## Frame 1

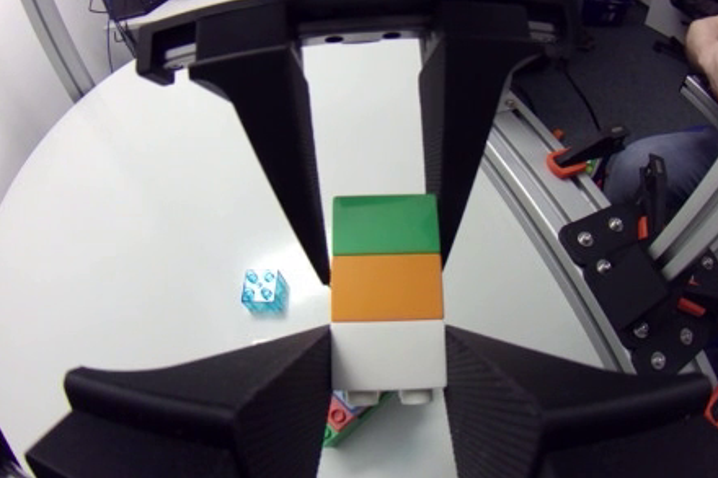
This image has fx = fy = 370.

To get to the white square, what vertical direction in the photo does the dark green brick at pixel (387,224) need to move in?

Down.

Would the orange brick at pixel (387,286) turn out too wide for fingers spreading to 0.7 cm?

Yes.

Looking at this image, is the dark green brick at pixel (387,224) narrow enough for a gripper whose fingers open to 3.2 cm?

Yes.

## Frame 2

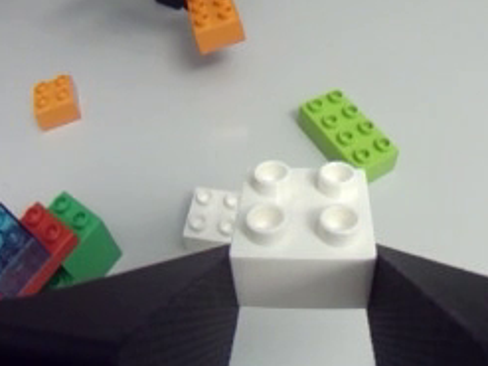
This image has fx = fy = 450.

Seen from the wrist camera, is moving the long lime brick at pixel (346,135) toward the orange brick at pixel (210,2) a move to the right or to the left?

Left.

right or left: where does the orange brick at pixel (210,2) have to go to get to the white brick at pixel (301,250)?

Right.

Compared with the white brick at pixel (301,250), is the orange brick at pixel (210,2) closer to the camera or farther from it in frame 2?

Farther.

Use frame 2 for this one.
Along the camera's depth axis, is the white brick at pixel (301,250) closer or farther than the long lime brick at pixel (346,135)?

Closer.

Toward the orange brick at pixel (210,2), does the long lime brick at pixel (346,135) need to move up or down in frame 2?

Up.

